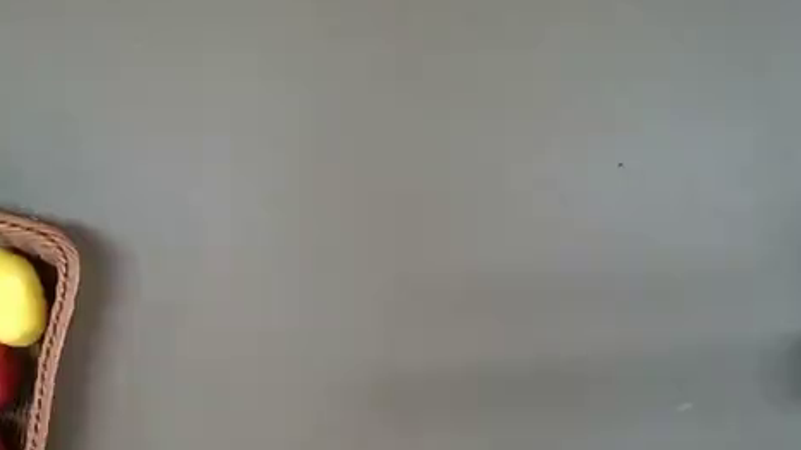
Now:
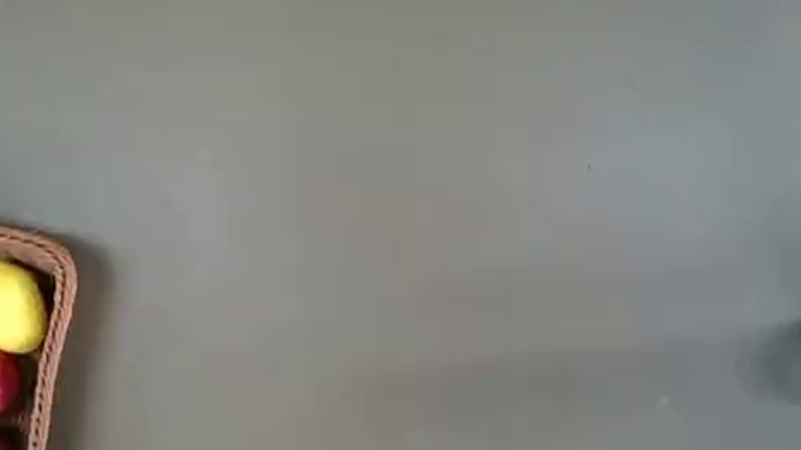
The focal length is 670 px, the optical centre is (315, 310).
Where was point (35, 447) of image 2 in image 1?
[33, 444]
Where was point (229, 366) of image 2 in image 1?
[237, 363]
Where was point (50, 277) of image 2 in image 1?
[52, 267]
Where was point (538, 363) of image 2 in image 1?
[559, 365]
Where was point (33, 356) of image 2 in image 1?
[33, 350]
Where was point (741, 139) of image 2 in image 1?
[775, 136]
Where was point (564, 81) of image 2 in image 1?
[592, 72]
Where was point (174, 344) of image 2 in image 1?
[180, 339]
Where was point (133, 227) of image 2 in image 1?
[139, 216]
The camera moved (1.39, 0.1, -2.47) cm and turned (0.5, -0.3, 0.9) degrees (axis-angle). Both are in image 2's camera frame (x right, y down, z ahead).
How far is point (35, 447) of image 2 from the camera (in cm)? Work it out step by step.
In image 1: (33, 444)
Lens distortion: small
Corrected for the turn = (33, 444) rotated by (-0.5, 0.3, -0.9) degrees = (39, 454)
Parallax in y = 454 - 447 = 7 px, too small to triangulate
Estimated depth ~ 58.8 cm
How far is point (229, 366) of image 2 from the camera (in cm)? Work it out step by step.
In image 1: (237, 363)
Lens distortion: small
Corrected for the turn = (237, 363) rotated by (-0.5, 0.3, -0.9) degrees = (241, 370)
Parallax in x = 241 - 229 = 12 px
Pixels from centre = 241 - 315 = -74 px
Depth = (focal length * move right - pixels from centre * move ahead) / parallax = (670 * 1.39 - (-74) * (-2.47)) / 12 = (931.3 - 182.78) / 12 = 748.52 / 12 = 62.4 cm
